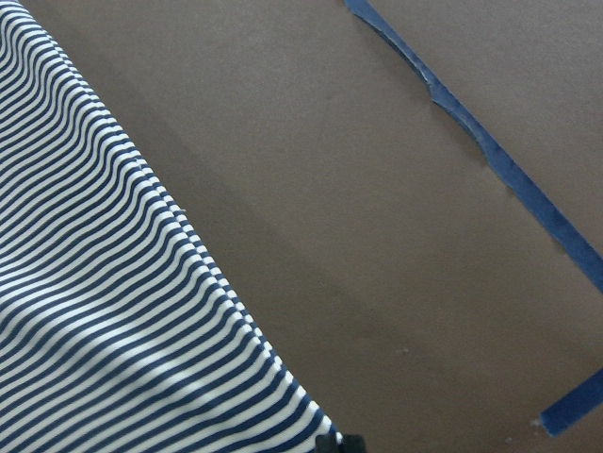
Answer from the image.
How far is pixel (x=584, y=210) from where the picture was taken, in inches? 7.7 in
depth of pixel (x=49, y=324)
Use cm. 18.1 cm
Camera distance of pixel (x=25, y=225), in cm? 20.6 cm
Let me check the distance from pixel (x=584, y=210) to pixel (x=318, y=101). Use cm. 13.5 cm
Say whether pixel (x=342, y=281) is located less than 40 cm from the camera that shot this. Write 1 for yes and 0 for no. 1
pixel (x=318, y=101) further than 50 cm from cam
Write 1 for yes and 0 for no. 0
